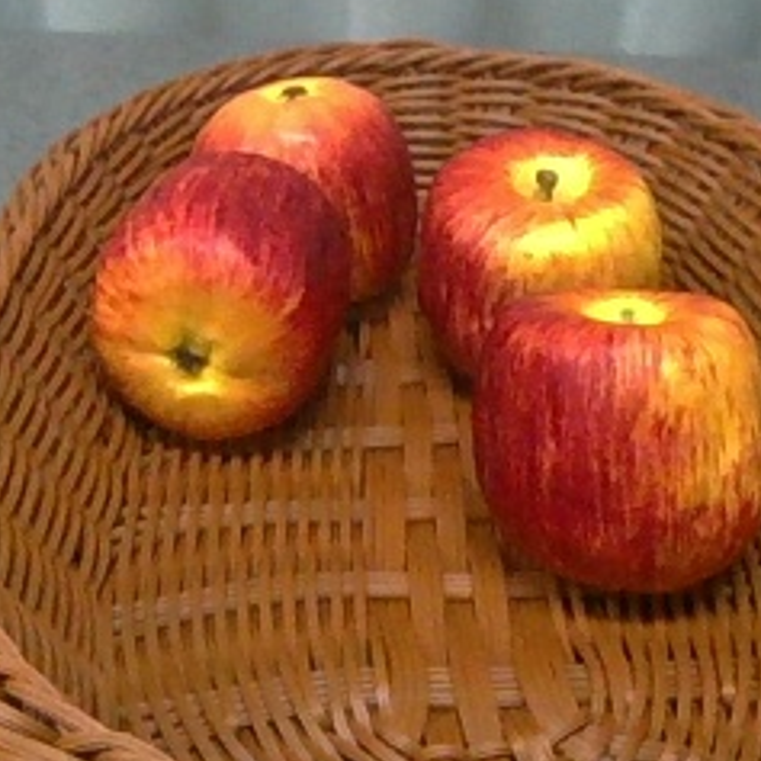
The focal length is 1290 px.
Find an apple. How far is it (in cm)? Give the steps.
Position in the image: (621, 422)
Endpoints: (621, 290), (621, 589)
Apparent span = 589 - 290 = 299 px
Real span ~ 6.4 cm
Depth = focal length * real span / apparent span = 1290 * 6.4 / 299 = 27.6 cm
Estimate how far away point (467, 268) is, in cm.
34.3
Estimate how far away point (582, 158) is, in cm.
35.5
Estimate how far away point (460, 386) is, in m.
0.370
